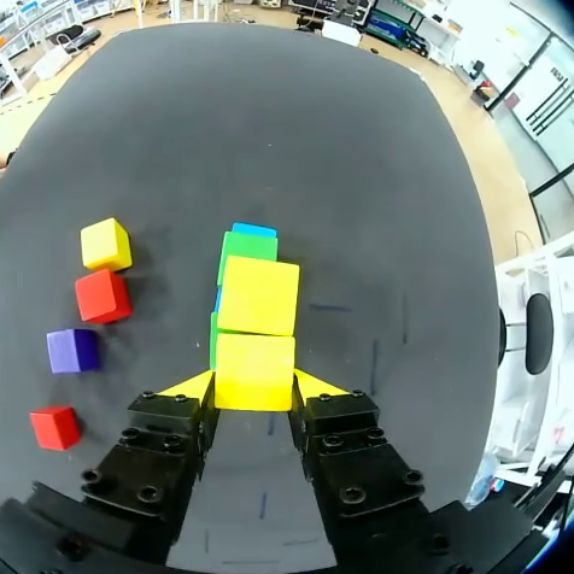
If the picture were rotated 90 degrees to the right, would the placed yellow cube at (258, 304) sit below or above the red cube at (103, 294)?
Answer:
below
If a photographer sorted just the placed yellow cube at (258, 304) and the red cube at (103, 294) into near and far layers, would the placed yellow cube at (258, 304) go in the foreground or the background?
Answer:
the foreground
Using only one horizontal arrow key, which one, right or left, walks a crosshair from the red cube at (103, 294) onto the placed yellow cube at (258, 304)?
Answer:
right
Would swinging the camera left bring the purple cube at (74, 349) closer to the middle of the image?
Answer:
yes
